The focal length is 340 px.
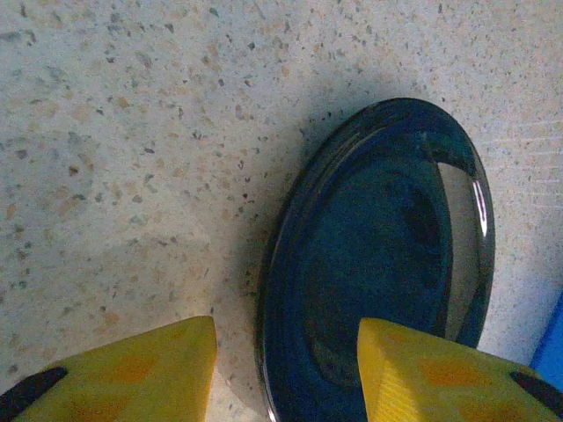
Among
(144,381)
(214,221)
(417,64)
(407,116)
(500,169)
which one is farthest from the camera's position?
(500,169)

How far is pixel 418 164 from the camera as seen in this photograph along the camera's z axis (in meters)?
0.153

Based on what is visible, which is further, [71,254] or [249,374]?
[249,374]

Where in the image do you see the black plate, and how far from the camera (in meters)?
(386,254), 0.150 meters

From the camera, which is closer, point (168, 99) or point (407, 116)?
point (168, 99)

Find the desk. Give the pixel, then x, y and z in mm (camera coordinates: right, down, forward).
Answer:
[131,132], at (-40, -21, 91)

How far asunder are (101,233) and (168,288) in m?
0.025

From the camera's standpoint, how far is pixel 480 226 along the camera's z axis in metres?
0.178

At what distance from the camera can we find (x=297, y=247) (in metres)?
0.105

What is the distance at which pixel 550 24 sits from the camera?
0.256 metres

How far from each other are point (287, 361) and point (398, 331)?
0.045 meters

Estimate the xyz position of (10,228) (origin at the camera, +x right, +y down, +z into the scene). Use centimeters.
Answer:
(-6.2, 0.4, 7.8)

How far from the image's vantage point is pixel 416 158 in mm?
151

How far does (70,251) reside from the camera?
8.5cm

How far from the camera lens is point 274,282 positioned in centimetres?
10.0

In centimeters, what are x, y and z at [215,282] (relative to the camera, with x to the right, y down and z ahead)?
(-2.1, 2.3, 10.9)

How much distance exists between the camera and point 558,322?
0.978ft

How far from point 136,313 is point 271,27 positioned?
100 mm

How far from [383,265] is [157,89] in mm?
112
